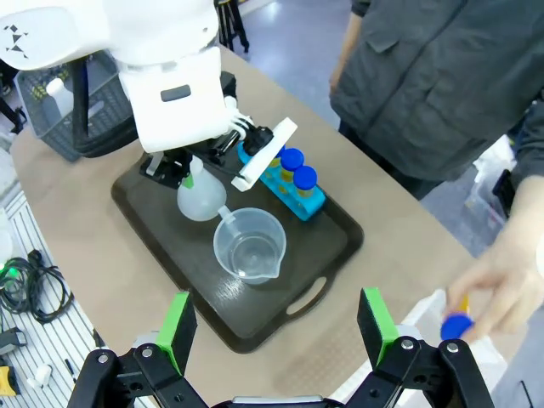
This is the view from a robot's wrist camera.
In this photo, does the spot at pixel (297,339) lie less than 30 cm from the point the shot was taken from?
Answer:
Nope
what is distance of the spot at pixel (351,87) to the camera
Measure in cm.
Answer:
~59.4 cm
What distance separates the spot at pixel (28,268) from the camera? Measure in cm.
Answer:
~60.0 cm
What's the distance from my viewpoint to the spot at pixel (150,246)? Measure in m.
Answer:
~0.492 m
